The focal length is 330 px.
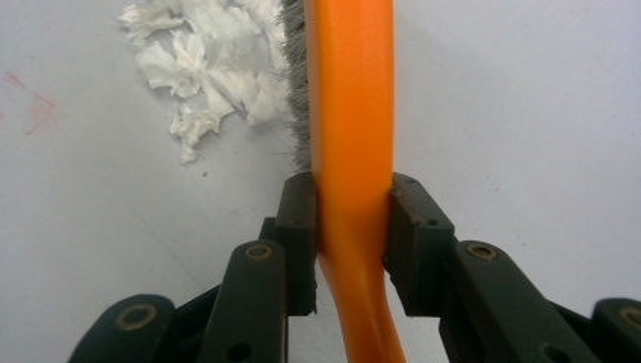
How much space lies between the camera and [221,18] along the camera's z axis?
0.715 feet

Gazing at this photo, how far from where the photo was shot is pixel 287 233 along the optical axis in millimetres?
75

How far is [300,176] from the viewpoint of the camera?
0.112 m

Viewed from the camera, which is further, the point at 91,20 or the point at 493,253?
the point at 91,20

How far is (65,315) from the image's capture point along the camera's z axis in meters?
0.181

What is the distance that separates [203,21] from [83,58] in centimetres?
8.1

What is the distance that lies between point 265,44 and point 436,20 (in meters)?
0.116

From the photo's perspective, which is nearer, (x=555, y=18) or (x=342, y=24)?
(x=342, y=24)

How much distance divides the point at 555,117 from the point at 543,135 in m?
0.016

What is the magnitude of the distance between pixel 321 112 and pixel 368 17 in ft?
0.086

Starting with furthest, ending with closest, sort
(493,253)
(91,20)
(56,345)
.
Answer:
(91,20), (56,345), (493,253)

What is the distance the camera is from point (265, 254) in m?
0.071

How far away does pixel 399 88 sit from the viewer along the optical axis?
21.0 cm

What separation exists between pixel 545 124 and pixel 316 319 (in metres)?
0.185

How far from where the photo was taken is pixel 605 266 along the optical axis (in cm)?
19.0

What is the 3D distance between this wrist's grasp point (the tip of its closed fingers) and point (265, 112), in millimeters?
113

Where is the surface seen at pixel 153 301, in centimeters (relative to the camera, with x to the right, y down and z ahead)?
(-3.1, 2.2, 6.1)

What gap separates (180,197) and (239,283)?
0.492 feet

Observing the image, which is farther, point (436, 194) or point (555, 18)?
point (555, 18)

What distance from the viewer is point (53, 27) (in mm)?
217

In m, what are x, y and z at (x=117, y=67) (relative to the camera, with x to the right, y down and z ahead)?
(-0.131, -0.074, 0.212)

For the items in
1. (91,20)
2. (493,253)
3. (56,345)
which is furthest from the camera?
(91,20)

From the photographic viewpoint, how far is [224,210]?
0.193 metres

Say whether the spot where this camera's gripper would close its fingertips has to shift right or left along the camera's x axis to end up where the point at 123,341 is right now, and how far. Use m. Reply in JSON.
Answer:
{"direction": "left", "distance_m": 0.040}

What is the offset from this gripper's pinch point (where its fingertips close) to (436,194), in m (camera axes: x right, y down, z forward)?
(0.061, 0.001, 0.085)

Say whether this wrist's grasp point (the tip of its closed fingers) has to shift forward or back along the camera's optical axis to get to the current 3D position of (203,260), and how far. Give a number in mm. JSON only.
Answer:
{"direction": "forward", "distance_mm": 75}

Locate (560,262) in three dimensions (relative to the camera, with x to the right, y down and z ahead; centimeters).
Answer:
(14.0, 4.7, 19.0)
